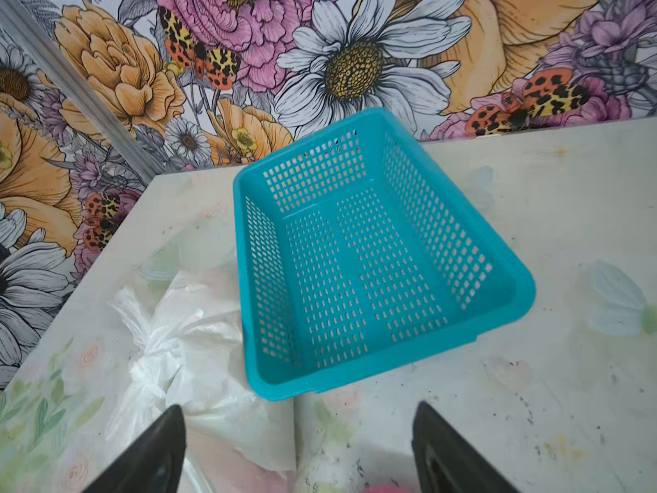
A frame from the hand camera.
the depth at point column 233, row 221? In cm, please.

55.5 centimetres

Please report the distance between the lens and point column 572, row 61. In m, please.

0.433 metres

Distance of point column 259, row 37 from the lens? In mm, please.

478 millimetres

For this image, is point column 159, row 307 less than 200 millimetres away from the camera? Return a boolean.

false

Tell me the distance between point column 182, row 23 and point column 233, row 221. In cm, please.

33.6 centimetres

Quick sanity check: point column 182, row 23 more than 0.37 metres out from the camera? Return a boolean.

true

